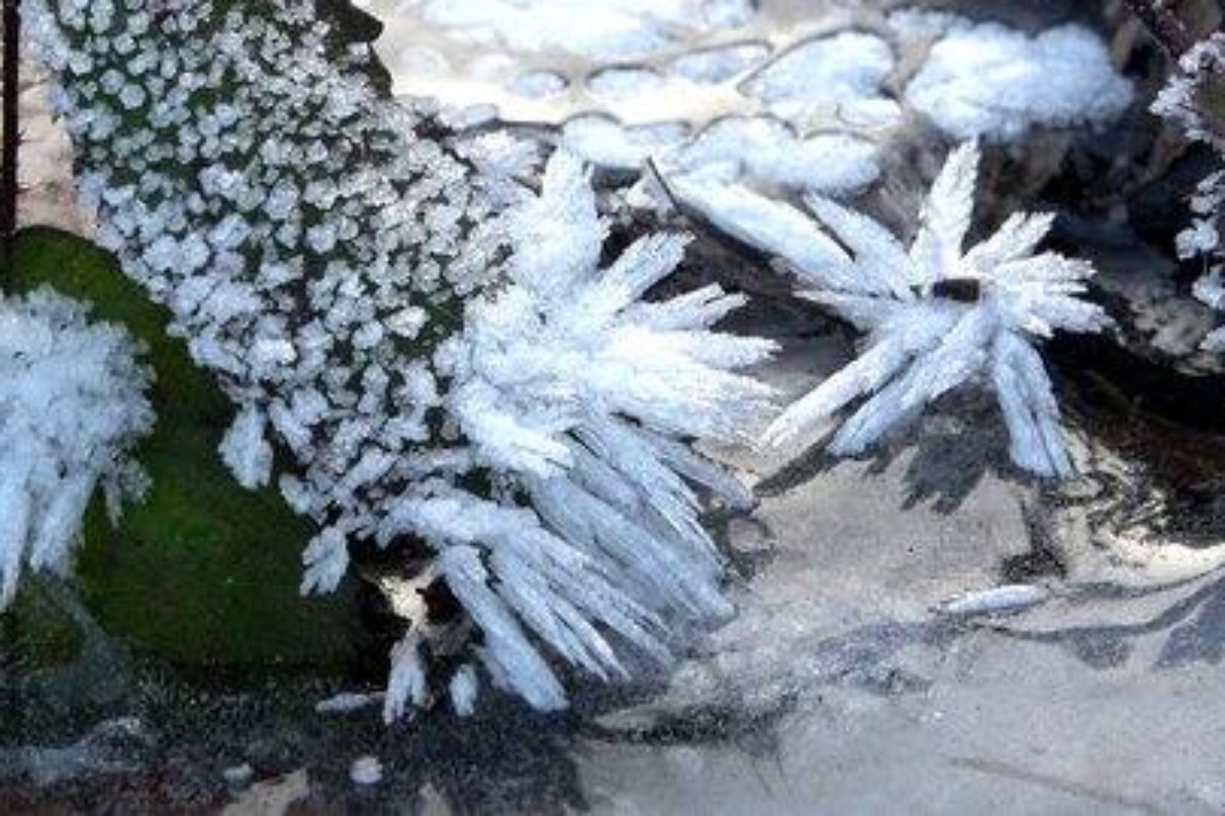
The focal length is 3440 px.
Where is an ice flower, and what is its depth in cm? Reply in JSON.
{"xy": [926, 310], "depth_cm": 29.0}
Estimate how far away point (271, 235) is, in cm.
25.9
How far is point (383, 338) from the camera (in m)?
0.26
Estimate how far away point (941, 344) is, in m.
0.29
